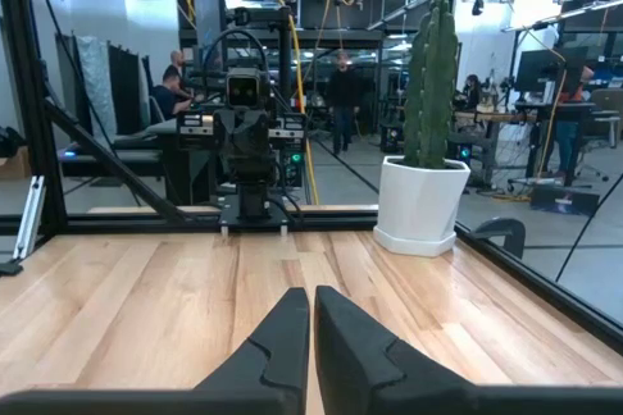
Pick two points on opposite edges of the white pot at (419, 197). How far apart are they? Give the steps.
Real span ≈ 13.4 cm
Edges: (416, 254), (426, 170)
Apparent span = √((426 - 416)² + (254 - 170)²) = 85 px
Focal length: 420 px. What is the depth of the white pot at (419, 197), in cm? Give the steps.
Distance = focal length · real span / apparent span = 420 · 13.4 / 85 = 66.2 cm
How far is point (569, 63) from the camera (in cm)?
406.2
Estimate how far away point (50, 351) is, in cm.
41.6
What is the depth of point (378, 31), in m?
5.504
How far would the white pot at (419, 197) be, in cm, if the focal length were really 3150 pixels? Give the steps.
Distance = focal length · real span / apparent span = 3150 · 13.4 / 85 = 496.6 cm
